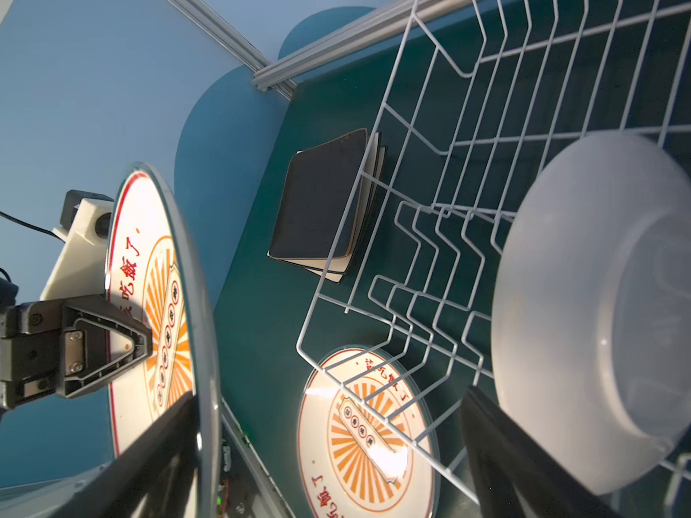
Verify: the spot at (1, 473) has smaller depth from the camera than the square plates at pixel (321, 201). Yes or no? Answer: no
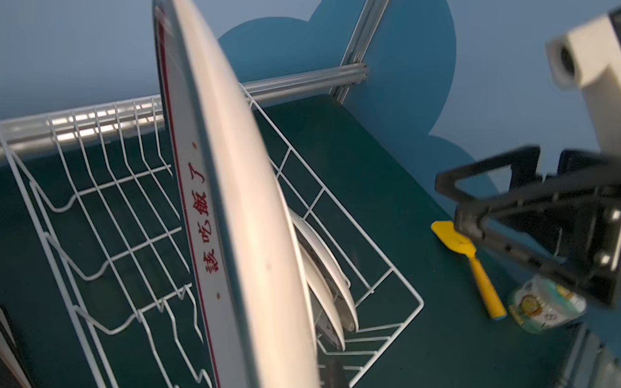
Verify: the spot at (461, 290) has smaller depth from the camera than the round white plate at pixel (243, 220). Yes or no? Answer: no
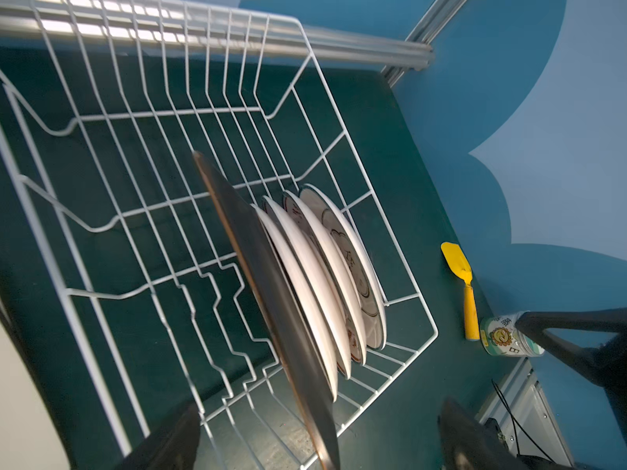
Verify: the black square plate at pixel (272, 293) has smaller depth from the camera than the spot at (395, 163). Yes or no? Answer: yes
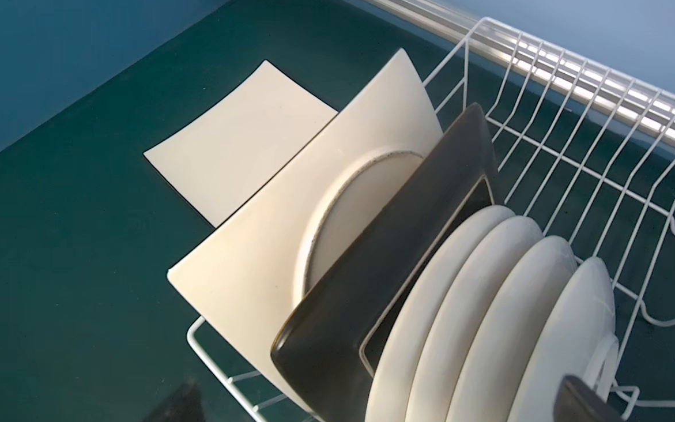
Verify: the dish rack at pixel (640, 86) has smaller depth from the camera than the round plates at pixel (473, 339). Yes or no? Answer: no
